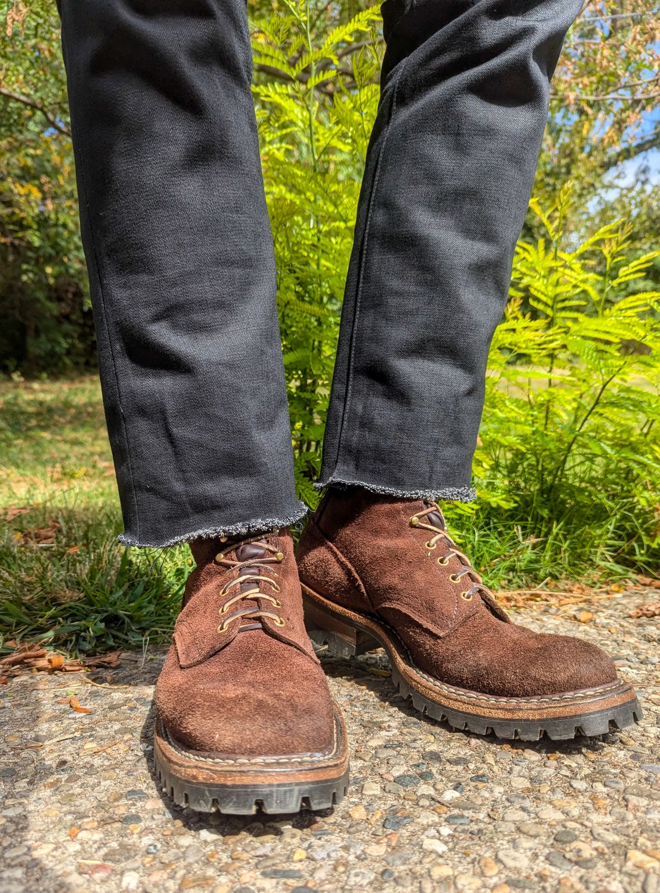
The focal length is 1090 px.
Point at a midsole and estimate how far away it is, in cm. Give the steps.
Pixel: (465, 696)
Edge pixels: (307, 613), (634, 698)
Apparent span = sqrt((634 - 307)^2 + (698 - 613)^2) = 338 px
Actual span ≈ 22.9 cm
Distance = focal length * actual span / apparent span = 1090 * 22.9 / 338 = 73.8 cm
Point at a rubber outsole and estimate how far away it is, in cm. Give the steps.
Pixel: (447, 697)
Edge pixels: (308, 630), (638, 722)
Apparent span = sqrt((638 - 308)^2 + (722 - 630)^2) = 343 px
Actual span ≈ 23.1 cm
Distance = focal length * actual span / apparent span = 1090 * 23.1 / 343 = 73.4 cm
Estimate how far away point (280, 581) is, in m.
0.745
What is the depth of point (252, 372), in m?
0.723
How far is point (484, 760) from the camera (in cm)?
71.8
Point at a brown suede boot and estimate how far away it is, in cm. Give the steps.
Pixel: (446, 624)
Edge pixels: (304, 530), (605, 732)
Apparent span = sqrt((605 - 304)^2 + (732 - 530)^2) = 362 px
Actual span ≈ 25.5 cm
Distance = focal length * actual span / apparent span = 1090 * 25.5 / 362 = 76.8 cm
